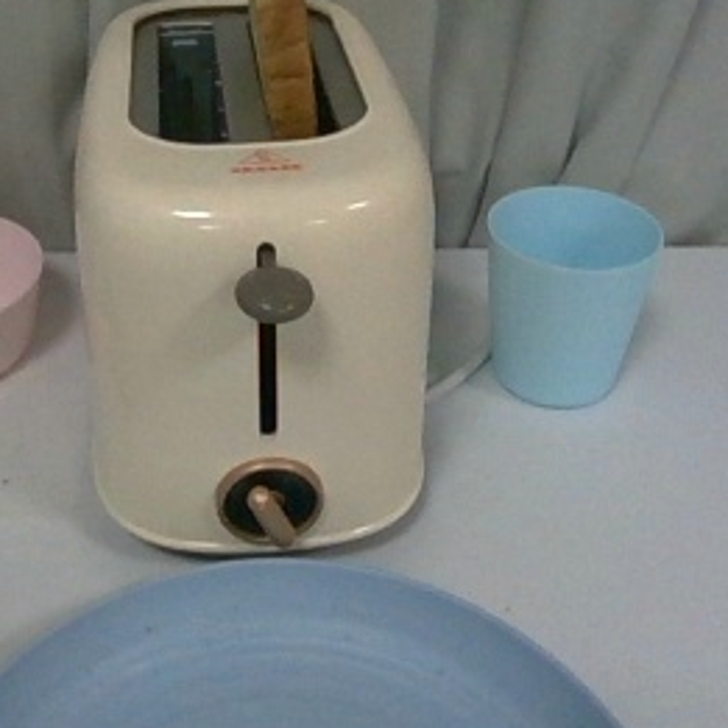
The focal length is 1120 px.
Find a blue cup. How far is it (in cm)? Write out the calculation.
Position in the image: (589, 246)
Edge pixels: (575, 188), (575, 405)
Span in pixels = 405 − 188 = 217 px
Physical span ≈ 9.8 cm
Distance = focal length × physical span ÷ span in pixels = 1120 × 9.8 ÷ 217 = 50.6 cm
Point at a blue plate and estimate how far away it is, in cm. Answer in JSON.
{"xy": [249, 726], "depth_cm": 35.7}
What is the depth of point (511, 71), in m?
0.538
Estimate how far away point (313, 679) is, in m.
0.370
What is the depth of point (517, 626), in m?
0.395
